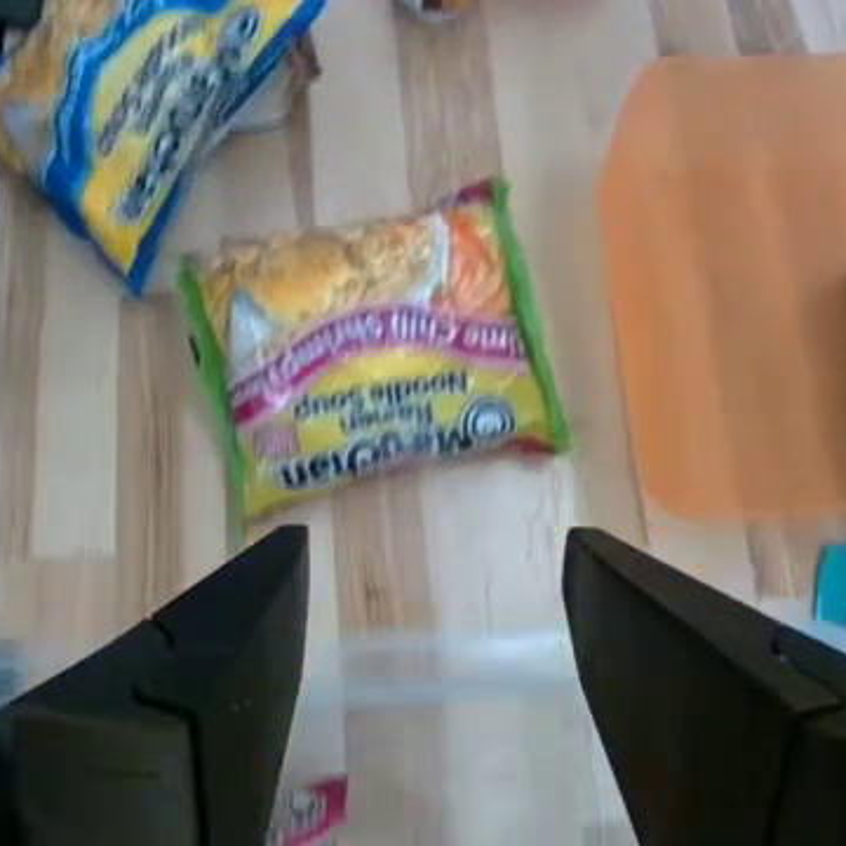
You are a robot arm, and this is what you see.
> How far would the fingers have to move in a straight line to touch the green-edged noodle soup packet near (374, 377) (centimetres)? Roughly is fine. Write numbers in words.
Nineteen centimetres.
